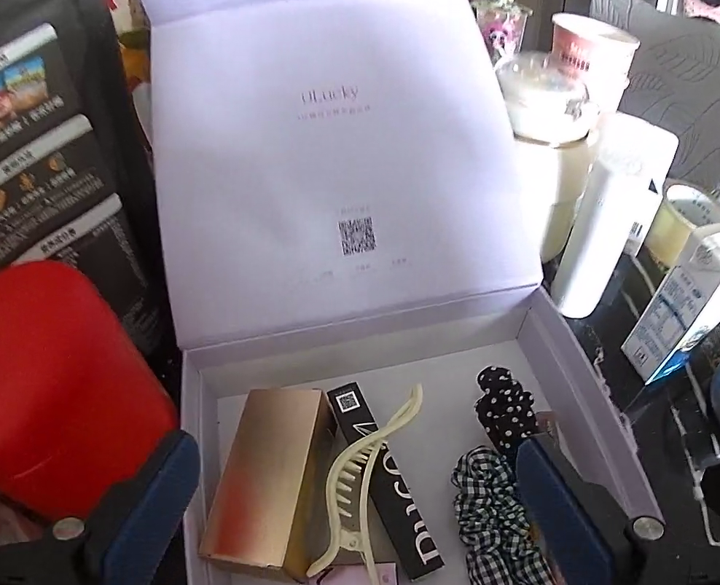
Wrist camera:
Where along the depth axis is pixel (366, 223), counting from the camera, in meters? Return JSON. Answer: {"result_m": 0.253}
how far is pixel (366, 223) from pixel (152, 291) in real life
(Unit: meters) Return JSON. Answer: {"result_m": 0.139}
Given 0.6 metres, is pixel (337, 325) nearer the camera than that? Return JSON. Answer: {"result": true}
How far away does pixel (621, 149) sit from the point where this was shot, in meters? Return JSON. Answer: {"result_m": 0.252}
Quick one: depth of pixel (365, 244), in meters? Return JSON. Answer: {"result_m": 0.253}
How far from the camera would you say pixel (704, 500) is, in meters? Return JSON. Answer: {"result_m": 0.211}
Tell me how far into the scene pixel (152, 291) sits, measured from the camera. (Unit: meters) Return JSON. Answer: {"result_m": 0.259}
